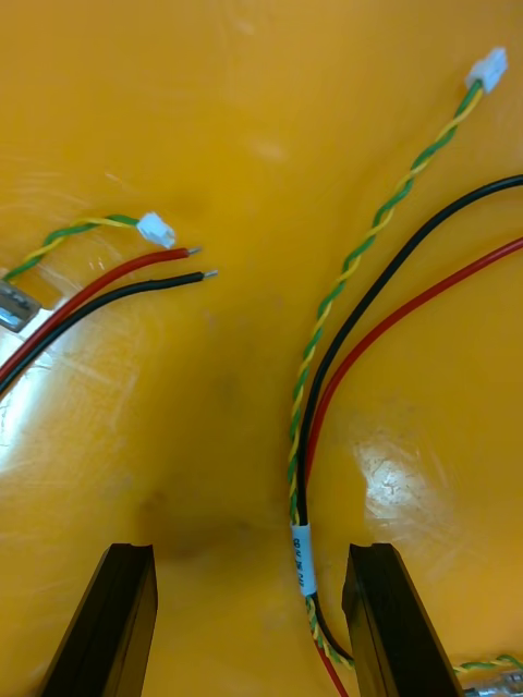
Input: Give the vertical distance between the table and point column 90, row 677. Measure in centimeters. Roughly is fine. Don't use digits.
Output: Four centimetres
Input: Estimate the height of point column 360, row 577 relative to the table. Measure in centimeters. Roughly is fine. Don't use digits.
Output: Two centimetres
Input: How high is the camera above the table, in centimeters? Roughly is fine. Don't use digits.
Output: Eight centimetres
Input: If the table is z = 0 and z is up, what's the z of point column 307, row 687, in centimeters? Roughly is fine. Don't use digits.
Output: Zero centimetres
